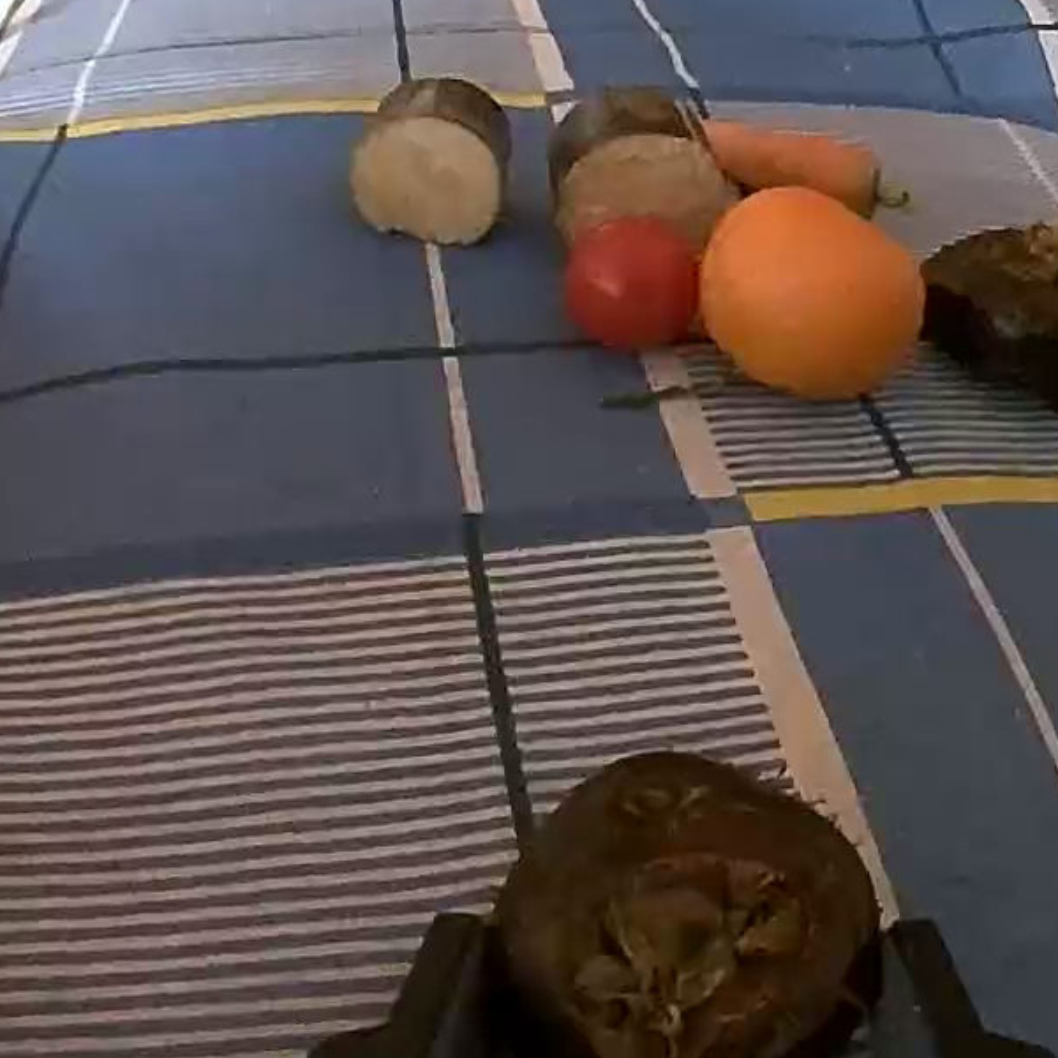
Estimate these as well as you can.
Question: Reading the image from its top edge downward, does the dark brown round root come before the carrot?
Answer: no

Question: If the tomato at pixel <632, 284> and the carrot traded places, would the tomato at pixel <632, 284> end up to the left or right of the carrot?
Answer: right

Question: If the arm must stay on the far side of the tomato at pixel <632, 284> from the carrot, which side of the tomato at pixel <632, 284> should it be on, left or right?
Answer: left

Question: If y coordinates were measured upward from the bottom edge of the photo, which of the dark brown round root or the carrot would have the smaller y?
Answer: the dark brown round root

